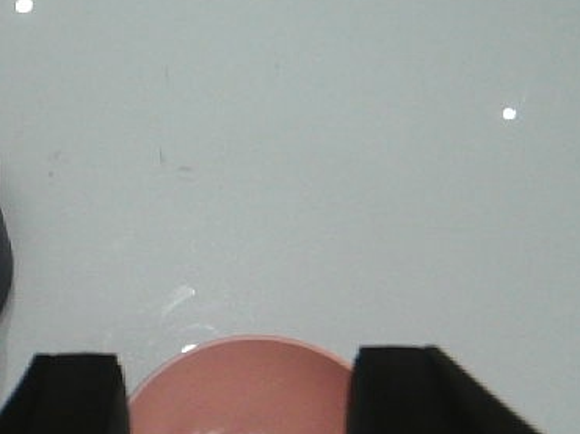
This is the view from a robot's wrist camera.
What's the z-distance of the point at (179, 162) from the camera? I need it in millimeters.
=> 539 mm.
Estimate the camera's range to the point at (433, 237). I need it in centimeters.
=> 50.9 cm.
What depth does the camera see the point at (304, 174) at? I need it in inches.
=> 21.3 in.
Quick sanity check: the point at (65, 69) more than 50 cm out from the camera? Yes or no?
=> Yes.
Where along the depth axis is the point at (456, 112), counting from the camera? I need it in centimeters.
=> 59.9 cm.
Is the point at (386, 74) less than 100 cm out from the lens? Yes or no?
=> Yes.
